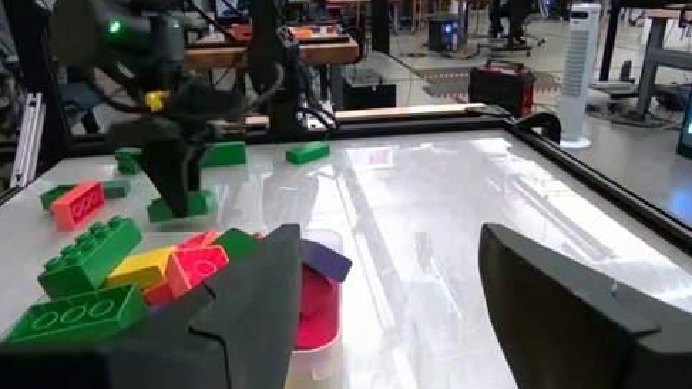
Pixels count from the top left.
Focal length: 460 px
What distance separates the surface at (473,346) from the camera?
327 mm

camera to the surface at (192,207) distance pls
498 mm

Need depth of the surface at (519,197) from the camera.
545 mm

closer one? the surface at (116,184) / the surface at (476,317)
the surface at (476,317)

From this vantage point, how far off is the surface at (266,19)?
659 mm

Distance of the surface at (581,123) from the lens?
2874 mm

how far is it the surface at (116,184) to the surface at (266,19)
306 mm

